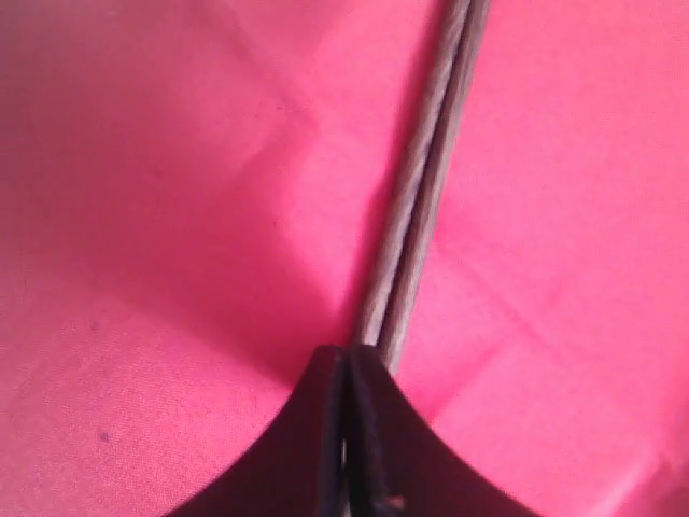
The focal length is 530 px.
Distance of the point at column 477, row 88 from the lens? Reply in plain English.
Seen from the camera, the point at column 477, row 88 lies at a depth of 12.7 cm.
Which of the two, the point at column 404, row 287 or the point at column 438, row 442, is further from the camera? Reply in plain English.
Of the pair the point at column 404, row 287 and the point at column 438, row 442, the one farther out is the point at column 404, row 287.
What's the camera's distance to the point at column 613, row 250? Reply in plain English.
The camera sees the point at column 613, row 250 at a depth of 13.0 cm.
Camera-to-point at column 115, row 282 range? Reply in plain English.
From the viewpoint of this photo, the point at column 115, row 282 is 12.3 cm away.
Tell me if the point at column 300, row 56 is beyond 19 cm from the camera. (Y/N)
N
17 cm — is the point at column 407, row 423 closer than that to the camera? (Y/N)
Y
